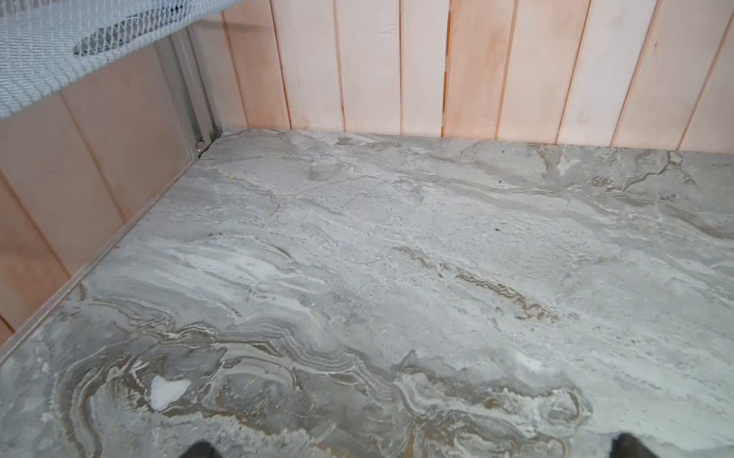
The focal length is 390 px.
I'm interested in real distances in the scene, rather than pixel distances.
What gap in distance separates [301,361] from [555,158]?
0.307 m

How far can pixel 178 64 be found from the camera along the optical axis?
441 millimetres

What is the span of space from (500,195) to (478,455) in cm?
21.3

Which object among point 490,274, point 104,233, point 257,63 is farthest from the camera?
point 257,63

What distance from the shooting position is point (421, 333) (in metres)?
0.238

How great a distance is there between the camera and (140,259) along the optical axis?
308mm

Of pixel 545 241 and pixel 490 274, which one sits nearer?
pixel 490 274

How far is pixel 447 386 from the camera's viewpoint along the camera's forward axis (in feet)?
0.692

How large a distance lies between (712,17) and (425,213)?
13.20 inches

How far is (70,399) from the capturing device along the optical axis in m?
0.227

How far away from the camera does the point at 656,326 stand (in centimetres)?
22.6

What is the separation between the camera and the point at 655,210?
0.310m

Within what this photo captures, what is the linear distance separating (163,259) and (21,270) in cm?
10.2

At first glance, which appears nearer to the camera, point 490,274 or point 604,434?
point 604,434

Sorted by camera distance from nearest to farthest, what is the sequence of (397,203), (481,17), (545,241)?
(545,241) < (397,203) < (481,17)

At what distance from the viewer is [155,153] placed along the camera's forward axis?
0.422 metres

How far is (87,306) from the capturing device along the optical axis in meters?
0.275

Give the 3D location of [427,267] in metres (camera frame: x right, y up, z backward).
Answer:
(0.044, -0.026, -0.280)

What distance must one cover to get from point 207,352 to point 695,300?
309mm

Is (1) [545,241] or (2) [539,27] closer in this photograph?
(1) [545,241]

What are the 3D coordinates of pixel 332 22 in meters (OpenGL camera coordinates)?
(-0.033, 0.202, -0.420)

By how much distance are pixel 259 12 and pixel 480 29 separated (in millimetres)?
230

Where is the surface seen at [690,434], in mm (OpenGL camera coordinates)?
(162, -96, -178)
